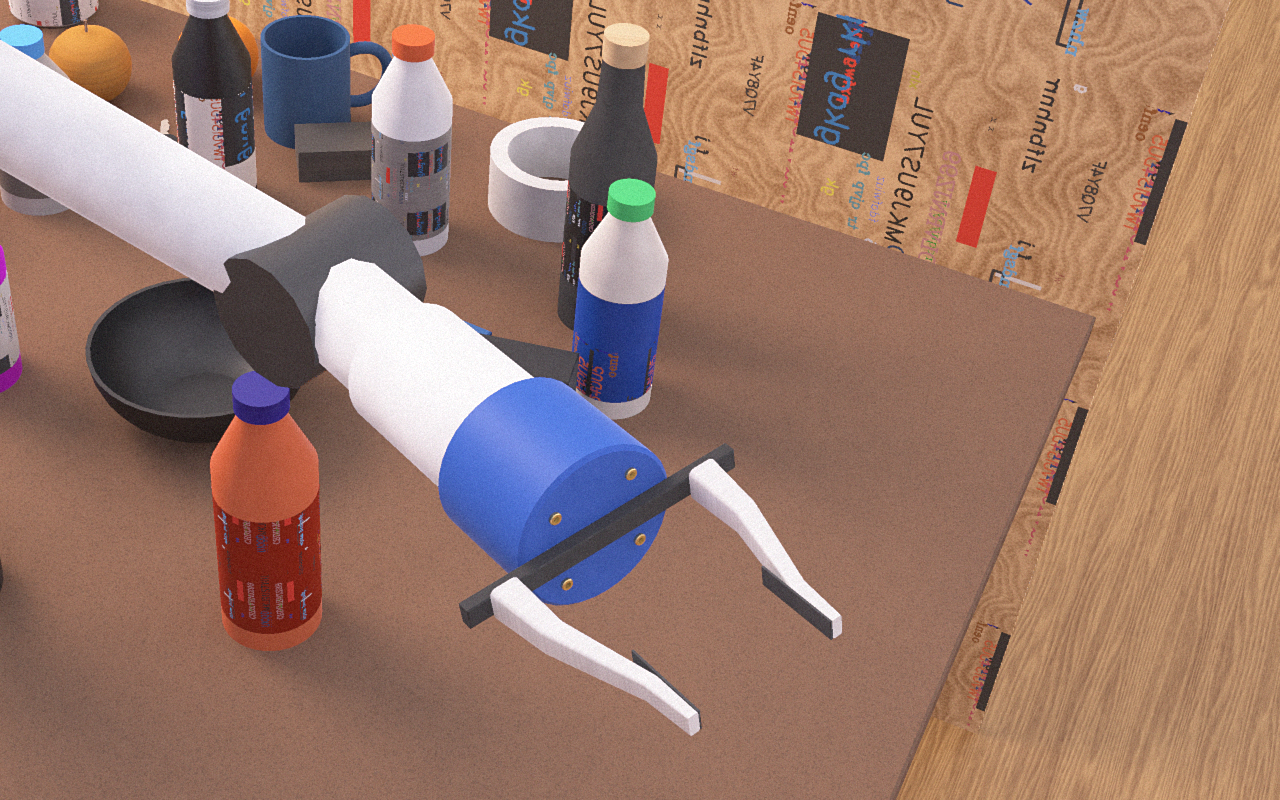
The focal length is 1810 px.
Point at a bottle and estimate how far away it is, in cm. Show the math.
Pixel: (267, 521)
Edge pixels: (214, 512), (319, 509)
Apparent span = √((319 - 214)² + (512 - 509)²) = 105 px
Actual span ≈ 5.7 cm
Depth = focal length · actual span / apparent span = 1810 · 5.7 / 105 = 98.3 cm
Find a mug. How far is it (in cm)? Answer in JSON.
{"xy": [310, 78], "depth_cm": 141.0}
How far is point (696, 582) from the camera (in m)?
1.134
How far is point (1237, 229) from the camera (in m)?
2.938
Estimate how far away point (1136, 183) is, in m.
1.600
